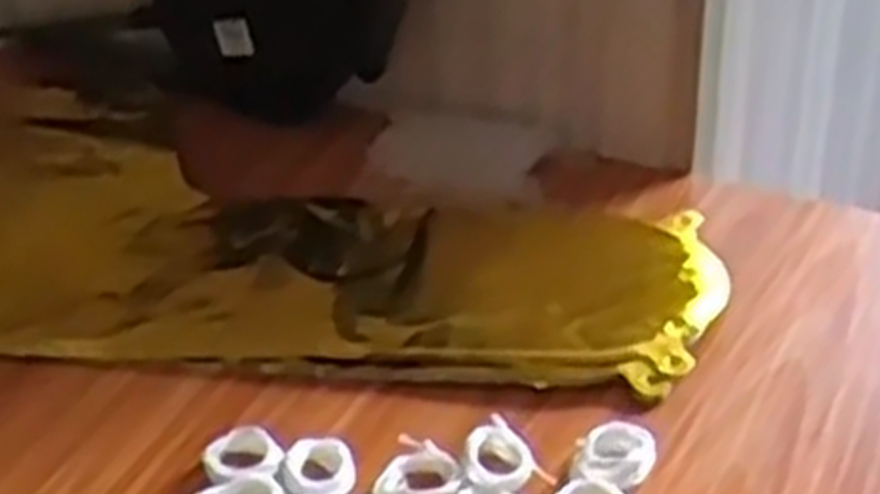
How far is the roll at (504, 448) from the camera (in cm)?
55.9
